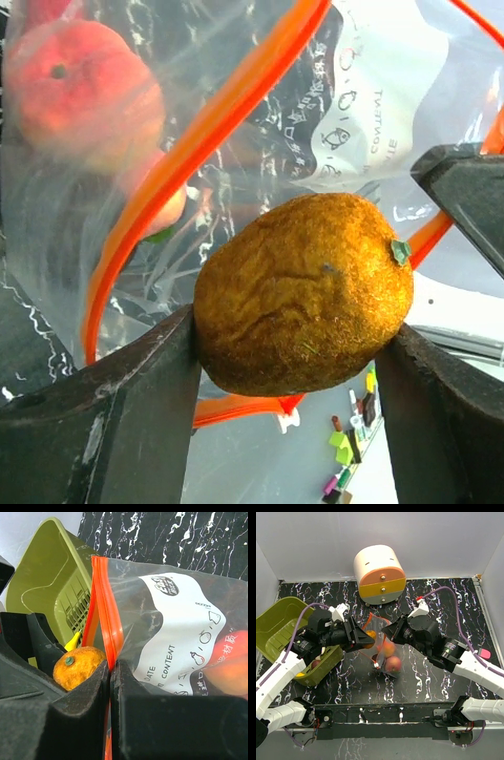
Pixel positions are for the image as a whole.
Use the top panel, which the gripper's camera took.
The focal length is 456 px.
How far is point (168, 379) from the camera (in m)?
0.102
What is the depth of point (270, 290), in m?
0.111
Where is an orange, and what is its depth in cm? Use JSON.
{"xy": [304, 293], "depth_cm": 10.8}
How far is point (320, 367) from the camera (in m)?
0.111
